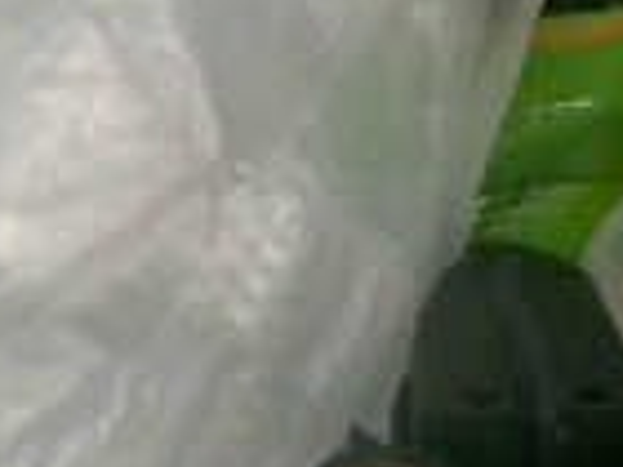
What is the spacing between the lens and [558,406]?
2.77 inches

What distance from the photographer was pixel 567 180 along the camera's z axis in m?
0.097

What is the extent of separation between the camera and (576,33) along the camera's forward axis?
0.311ft

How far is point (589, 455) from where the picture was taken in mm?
69

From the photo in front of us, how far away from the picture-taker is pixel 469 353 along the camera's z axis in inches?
3.21

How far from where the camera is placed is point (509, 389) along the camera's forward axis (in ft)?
0.250

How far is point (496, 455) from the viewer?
73mm

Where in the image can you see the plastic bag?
(122, 180)
